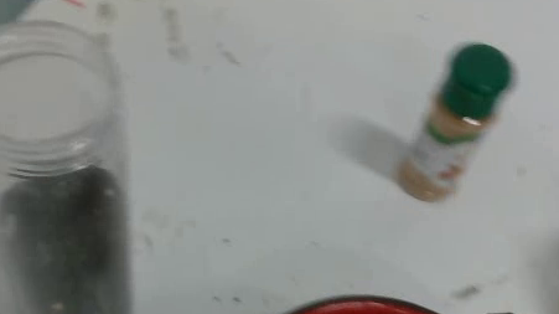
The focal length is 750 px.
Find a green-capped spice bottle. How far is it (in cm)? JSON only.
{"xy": [481, 73], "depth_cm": 40.3}
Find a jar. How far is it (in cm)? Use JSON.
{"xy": [35, 86], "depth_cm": 27.4}
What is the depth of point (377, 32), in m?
0.560
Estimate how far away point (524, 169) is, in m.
0.504
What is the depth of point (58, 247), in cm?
31.9
